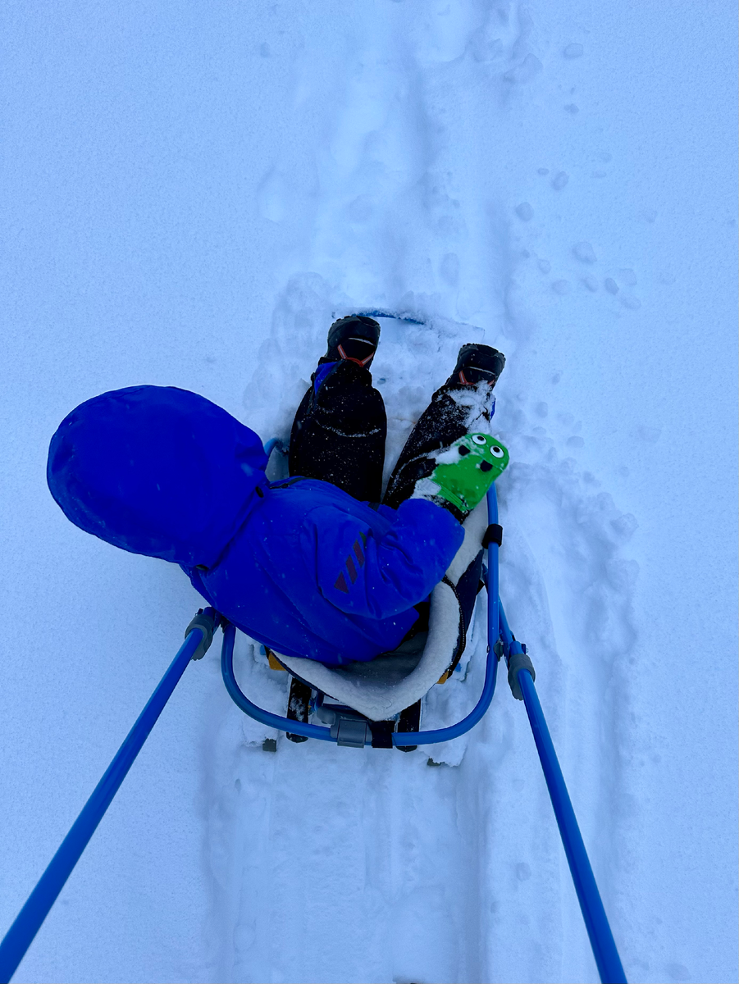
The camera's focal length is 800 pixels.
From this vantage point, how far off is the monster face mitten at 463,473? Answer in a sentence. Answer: The camera is separated from the monster face mitten at 463,473 by 1.2 m.
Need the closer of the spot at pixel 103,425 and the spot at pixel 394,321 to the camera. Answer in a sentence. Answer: Of the spot at pixel 103,425 and the spot at pixel 394,321, the camera is closer to the spot at pixel 103,425.
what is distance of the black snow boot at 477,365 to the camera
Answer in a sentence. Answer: The camera depth at the black snow boot at 477,365 is 1.3 m.
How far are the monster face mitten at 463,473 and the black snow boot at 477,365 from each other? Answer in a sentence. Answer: distance from the monster face mitten at 463,473 to the black snow boot at 477,365 is roughly 0.2 m
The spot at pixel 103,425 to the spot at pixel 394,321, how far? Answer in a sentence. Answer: Measured in 3D, the distance from the spot at pixel 103,425 to the spot at pixel 394,321 is 0.8 m.
